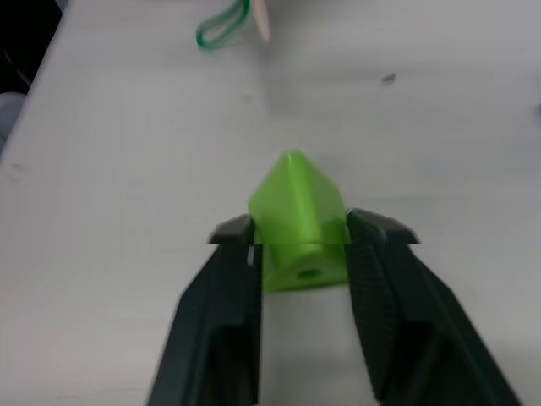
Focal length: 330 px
Q1. I want to know how far the spot at (385, 392) is from the camera. In mm, please. Just the number.
A1. 69

Q2. which is nearer, the spot at (325, 205) or the spot at (32, 97)
A2. spot at (325, 205)

Q3. How much distance separates the camera from the spot at (172, 337)? In mm, please. Just the number.
A3. 60

Q4. how far away is the spot at (300, 243) from the camera in this shot
In mm, please. Just the number.
A4. 84

